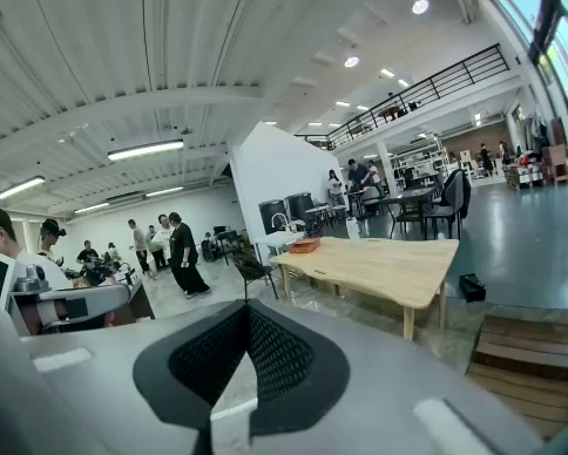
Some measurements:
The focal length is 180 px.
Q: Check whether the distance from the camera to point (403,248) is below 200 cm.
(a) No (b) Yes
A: b
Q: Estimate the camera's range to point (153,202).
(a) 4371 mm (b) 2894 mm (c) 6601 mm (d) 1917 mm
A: a
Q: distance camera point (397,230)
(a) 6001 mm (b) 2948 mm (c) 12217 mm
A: b
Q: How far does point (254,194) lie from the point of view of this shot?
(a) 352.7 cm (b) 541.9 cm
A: a
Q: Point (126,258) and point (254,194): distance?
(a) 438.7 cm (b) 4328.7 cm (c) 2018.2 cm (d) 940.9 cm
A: a
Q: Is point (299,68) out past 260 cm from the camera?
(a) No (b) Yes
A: a
